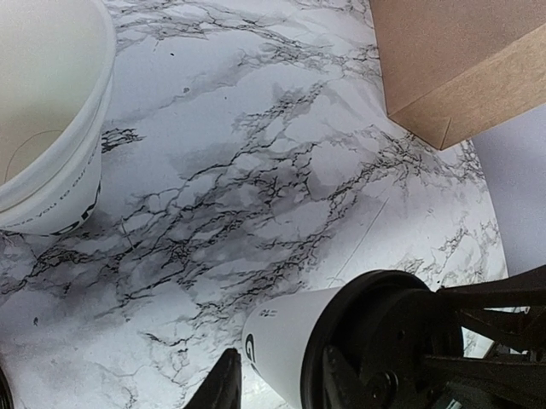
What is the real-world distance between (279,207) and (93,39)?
0.577 ft

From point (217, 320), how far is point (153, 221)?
80 mm

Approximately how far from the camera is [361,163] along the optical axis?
0.926ft

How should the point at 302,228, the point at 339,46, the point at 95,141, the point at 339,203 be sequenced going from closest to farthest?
1. the point at 95,141
2. the point at 302,228
3. the point at 339,203
4. the point at 339,46

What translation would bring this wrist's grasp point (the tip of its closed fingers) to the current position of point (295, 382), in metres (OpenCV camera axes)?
(0.006, 0.016, 0.008)

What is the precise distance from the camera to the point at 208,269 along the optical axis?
18.9 cm

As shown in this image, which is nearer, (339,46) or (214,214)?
(214,214)

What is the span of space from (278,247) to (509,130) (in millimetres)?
536

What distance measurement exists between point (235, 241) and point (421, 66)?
0.289m

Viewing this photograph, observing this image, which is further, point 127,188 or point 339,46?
point 339,46

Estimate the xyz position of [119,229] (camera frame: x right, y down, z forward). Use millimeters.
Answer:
(-102, 13, 166)

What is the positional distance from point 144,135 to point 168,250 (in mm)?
84

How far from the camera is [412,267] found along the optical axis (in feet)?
0.941

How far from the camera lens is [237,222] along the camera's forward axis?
0.206m

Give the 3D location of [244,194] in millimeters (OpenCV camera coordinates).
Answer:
(-25, -12, 214)

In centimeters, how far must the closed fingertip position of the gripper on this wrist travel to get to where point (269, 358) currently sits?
4.1

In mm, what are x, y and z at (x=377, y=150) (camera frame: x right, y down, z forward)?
(109, -66, 300)

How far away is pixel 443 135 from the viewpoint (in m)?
0.339

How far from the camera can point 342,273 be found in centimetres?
24.0

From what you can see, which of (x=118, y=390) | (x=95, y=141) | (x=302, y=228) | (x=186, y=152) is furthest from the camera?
(x=302, y=228)

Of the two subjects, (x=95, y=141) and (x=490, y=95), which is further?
(x=490, y=95)

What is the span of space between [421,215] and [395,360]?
0.843 ft

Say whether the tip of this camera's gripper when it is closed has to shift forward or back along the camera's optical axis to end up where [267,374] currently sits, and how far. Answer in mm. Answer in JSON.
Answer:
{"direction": "forward", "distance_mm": 40}

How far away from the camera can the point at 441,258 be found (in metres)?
0.319

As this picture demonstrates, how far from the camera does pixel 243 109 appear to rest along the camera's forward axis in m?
0.231

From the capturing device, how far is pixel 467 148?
437mm

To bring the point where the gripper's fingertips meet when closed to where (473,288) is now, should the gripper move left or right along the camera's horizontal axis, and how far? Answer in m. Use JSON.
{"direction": "right", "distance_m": 0.088}
